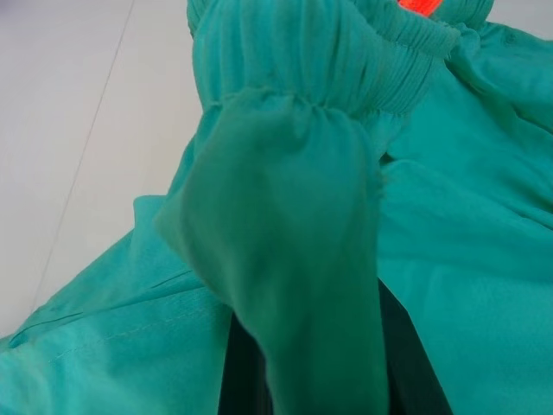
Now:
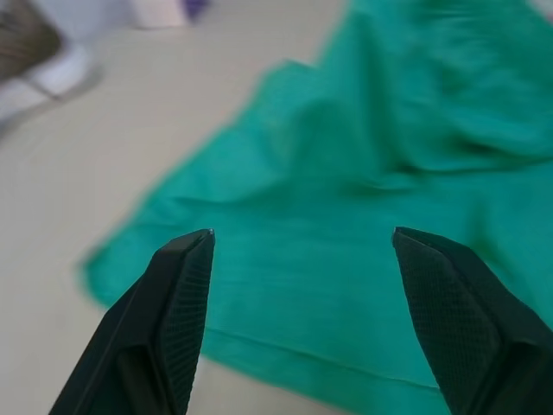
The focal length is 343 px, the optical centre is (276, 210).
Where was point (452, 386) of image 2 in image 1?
on the gripper
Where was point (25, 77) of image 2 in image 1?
out of view
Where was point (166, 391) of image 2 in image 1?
on the gripper
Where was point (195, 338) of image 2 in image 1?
on the gripper
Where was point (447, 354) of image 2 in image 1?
on the gripper
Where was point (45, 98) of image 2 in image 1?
out of view
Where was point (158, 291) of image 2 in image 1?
on the gripper
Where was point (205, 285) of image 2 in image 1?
on the gripper
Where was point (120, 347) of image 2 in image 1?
on the gripper
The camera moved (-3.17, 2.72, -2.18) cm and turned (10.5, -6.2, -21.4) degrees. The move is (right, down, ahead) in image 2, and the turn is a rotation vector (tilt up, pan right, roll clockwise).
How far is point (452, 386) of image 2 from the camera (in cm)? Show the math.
Same point in image 1: it moves with the camera, so can't triangulate
Depth by eye ~ 7.2 cm
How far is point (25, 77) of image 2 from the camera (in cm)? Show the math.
Same point in image 1: out of view, so can't triangulate
Depth by eye ~ 39.5 cm
